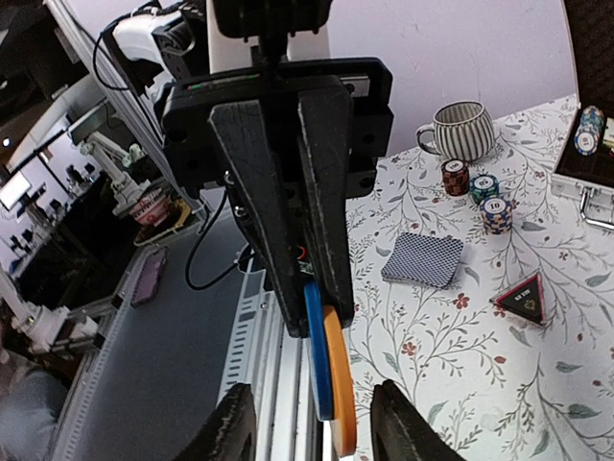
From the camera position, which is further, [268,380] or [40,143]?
[40,143]

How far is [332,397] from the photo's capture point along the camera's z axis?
7.5cm

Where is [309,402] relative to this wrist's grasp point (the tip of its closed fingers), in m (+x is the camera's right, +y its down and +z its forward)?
(0.000, 0.134, 0.223)

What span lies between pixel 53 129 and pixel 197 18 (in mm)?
4529

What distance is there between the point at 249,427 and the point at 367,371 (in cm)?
25.4

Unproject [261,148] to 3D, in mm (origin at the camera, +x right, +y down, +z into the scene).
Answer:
(-15, -26, 102)

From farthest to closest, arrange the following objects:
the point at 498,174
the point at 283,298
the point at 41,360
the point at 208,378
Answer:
the point at 41,360, the point at 498,174, the point at 208,378, the point at 283,298

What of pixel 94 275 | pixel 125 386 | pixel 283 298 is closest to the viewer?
pixel 283 298

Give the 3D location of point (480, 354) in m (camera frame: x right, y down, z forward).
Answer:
(0.165, 0.121, 0.269)

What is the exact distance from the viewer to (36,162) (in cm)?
270.4

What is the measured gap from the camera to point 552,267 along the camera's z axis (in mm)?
288

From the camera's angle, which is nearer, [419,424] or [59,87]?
[419,424]

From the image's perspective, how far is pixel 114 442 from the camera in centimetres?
37.1

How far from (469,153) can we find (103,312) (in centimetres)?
84.6

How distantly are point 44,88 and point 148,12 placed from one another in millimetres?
531

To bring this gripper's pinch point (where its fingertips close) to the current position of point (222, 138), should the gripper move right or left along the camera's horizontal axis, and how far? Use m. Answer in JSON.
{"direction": "left", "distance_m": 0.030}

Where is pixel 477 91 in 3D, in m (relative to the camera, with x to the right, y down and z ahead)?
(0.341, -0.276, 0.561)

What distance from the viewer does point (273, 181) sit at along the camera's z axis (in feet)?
0.324

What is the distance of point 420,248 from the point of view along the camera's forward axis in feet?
1.222

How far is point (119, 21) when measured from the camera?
32.0 centimetres

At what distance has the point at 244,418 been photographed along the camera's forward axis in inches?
3.34

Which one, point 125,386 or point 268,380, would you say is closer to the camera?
point 268,380

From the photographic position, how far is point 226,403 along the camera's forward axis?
7.8cm

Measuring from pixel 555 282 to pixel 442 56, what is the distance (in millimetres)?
459

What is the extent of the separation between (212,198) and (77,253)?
10.381ft

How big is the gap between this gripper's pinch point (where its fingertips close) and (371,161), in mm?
109

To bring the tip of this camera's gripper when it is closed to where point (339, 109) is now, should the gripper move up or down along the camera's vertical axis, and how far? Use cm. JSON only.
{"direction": "up", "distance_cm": 9.4}
